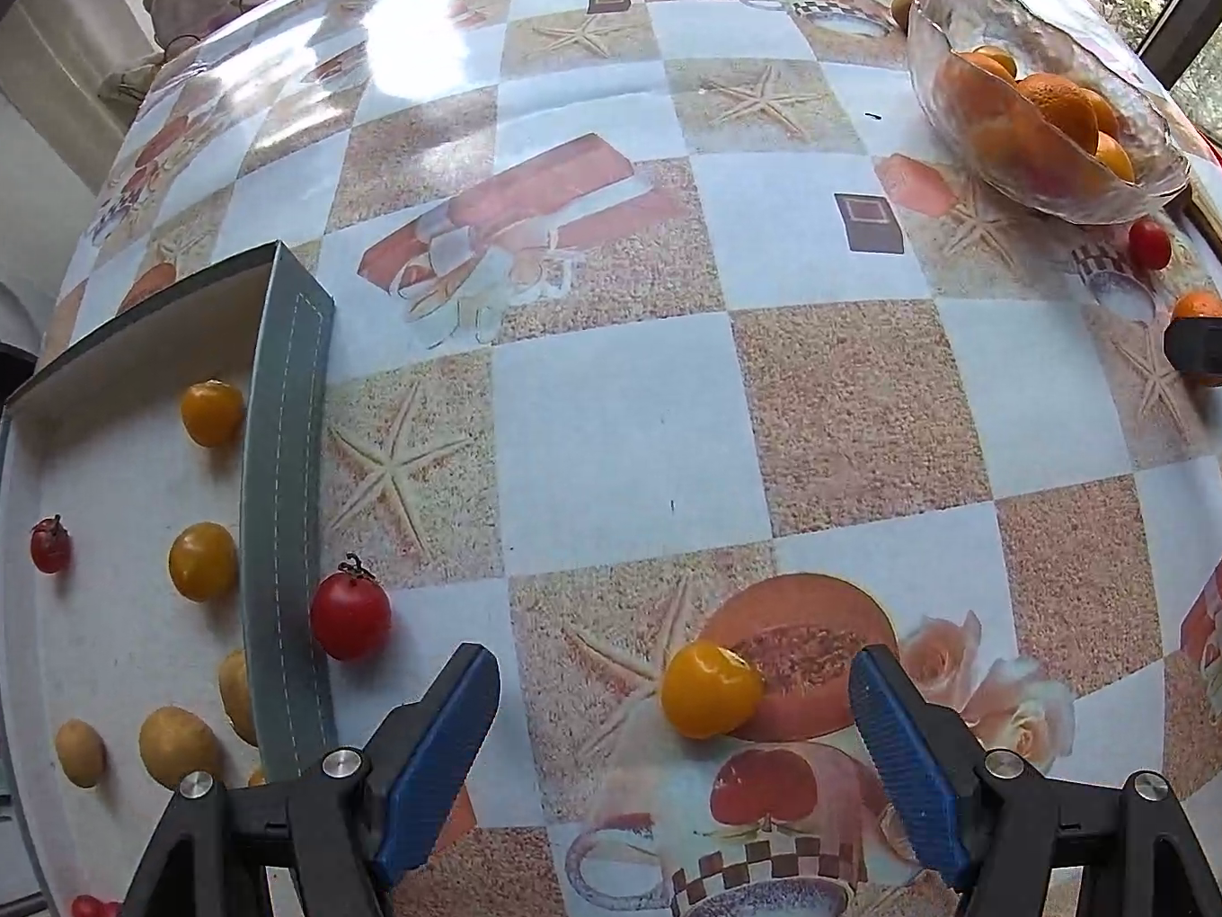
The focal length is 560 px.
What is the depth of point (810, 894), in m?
0.116
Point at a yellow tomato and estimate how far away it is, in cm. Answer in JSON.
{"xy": [710, 689], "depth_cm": 11.1}
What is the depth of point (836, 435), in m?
0.140
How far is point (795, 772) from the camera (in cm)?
12.3
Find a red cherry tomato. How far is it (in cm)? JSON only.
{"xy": [350, 617], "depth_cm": 11.3}
